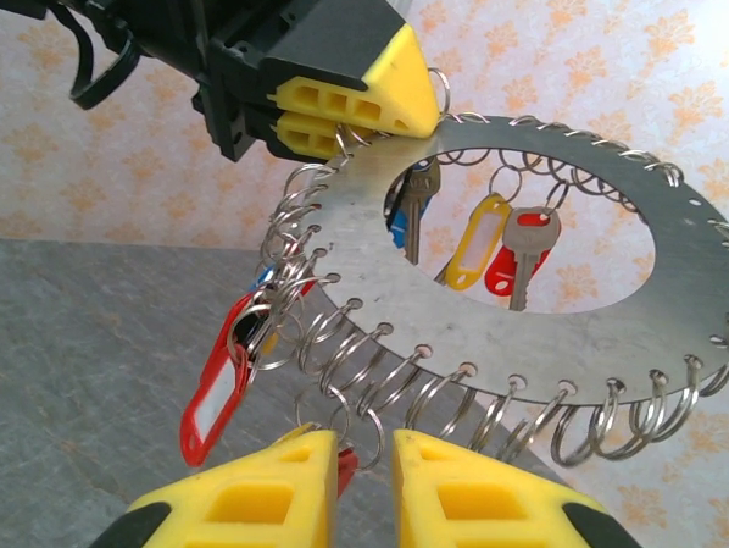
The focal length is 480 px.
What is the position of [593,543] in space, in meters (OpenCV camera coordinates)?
(0.027, 0.032, 0.055)

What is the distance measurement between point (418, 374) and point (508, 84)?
68.3 cm

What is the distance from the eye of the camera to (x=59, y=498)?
338 mm

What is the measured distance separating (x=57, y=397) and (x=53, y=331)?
0.09 meters

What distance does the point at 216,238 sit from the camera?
86.8cm

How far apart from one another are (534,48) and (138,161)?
0.60 m

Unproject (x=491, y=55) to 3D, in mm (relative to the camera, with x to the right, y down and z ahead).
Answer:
(192, -330, 715)

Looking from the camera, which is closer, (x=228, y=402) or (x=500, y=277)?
(x=228, y=402)

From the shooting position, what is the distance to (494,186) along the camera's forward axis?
2.331 feet

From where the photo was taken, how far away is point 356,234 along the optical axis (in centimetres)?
15.0

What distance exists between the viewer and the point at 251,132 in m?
0.21

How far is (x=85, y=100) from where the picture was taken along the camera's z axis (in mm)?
198

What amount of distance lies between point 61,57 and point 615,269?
28.76 inches

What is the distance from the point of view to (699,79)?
0.54 m

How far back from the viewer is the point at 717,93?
53.1 centimetres

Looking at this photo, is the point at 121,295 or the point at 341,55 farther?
the point at 121,295

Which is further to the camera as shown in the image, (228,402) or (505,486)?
(228,402)

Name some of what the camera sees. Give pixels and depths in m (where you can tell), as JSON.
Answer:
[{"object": "keyring", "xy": [556, 304]}, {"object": "keys", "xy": [209, 393], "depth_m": 0.158}]
